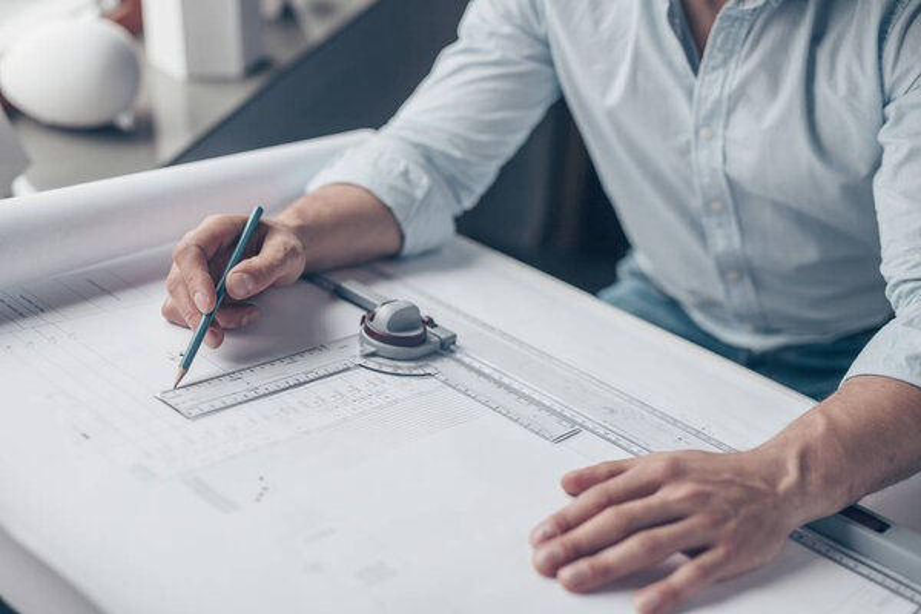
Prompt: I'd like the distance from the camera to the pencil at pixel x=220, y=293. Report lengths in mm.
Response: The pencil at pixel x=220, y=293 sits about 1115 millimeters away.

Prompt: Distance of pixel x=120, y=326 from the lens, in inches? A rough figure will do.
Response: Its depth is about 44 inches.

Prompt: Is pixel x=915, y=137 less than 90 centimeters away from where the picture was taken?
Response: No.

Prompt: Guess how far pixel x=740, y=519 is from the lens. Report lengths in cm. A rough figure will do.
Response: It's about 97 centimeters away.

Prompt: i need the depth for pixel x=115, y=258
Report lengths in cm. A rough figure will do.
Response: Roughly 121 centimeters from the viewpoint.

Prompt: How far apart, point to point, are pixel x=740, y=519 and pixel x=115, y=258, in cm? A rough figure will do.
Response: Best guess: 54 centimeters.

